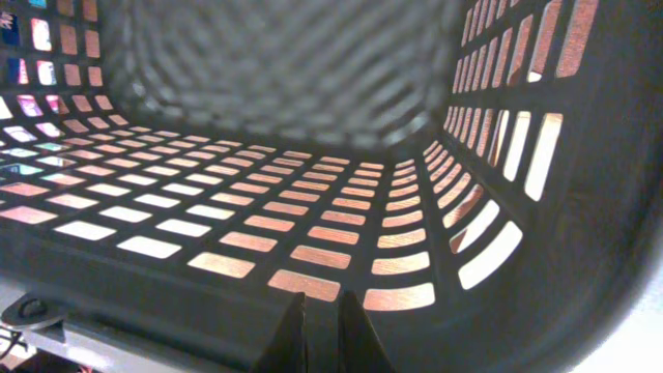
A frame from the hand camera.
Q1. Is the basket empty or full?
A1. The part of the basket in view looks empty.

Q2. Report the depth value at the container near (311, 135). Round it.
A2. 0.33 metres.

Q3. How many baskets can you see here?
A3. Just one.

Q4. Estimate the distance between the camera and the surface at (113, 112). Round it.
A4. 0.37 metres.

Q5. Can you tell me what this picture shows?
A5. It is a close-up view into a dark plastic basket with rows of slots, with pinkish and white surfaces showing through the gaps.

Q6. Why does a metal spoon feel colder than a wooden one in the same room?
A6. Metal conducts heat away from your hand faster than wood does.

